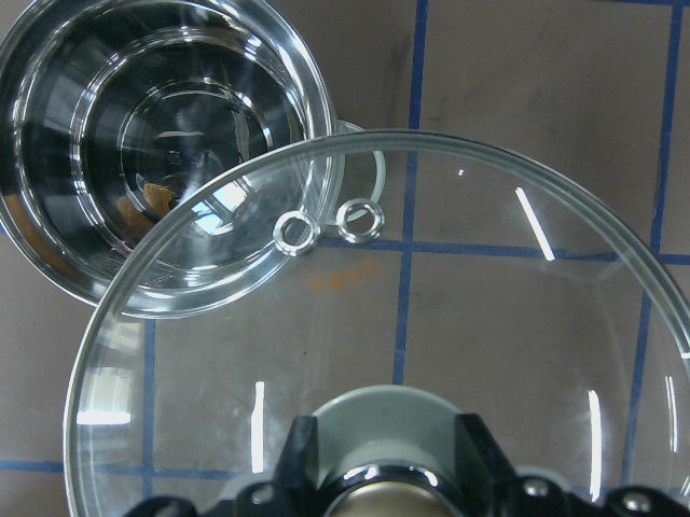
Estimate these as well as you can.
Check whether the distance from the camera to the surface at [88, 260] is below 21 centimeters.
no
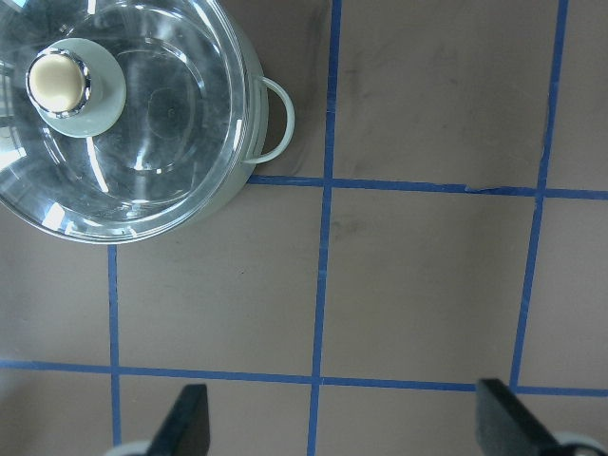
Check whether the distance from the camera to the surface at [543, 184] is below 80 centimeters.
yes
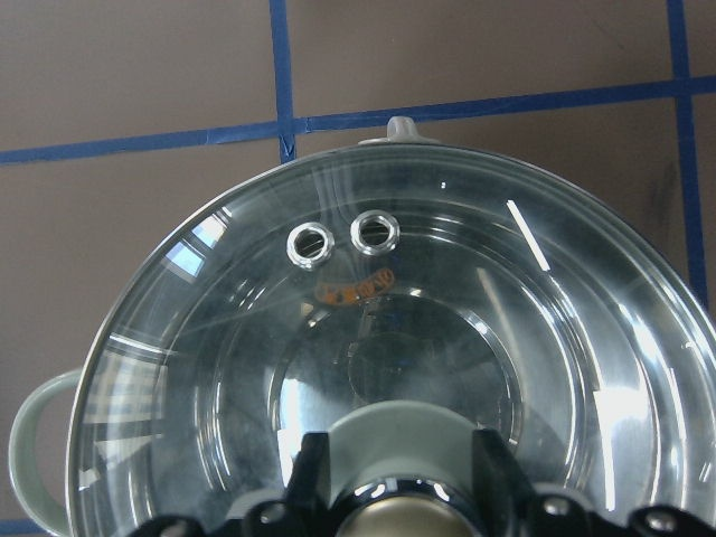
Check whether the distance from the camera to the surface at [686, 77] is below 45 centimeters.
yes
